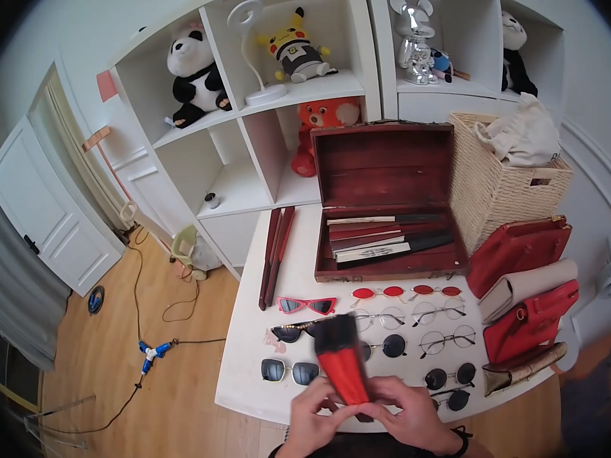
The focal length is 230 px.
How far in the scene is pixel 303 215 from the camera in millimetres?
748

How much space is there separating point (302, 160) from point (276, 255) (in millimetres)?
361

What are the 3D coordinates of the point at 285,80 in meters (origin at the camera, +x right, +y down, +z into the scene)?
(-0.074, -0.512, 0.690)

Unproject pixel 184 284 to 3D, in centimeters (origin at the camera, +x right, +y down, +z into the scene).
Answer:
(-94.3, 42.7, 160.7)

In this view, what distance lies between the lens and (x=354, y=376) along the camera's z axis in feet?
0.56

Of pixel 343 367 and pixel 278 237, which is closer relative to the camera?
pixel 343 367

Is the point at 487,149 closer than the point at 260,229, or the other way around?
the point at 487,149

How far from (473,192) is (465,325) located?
31.3 cm

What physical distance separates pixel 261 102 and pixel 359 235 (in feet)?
1.49

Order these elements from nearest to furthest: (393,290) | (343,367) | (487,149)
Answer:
(343,367) < (487,149) < (393,290)

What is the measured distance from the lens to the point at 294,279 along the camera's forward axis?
592mm

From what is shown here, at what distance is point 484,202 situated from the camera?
41.3 cm

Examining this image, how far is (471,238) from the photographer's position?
0.50 metres

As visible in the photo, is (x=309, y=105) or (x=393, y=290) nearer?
(x=393, y=290)

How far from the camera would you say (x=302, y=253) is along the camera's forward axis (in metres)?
0.64

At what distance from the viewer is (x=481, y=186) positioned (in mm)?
414

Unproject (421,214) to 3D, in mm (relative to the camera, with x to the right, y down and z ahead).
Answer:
(329, -43, 605)

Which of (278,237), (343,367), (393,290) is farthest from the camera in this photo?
(278,237)

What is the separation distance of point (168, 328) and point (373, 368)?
4.987 ft

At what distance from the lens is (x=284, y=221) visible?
71.5 cm

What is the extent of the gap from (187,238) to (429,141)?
5.006ft

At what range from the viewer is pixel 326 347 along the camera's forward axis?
0.15 meters

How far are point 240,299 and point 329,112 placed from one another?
0.61 metres
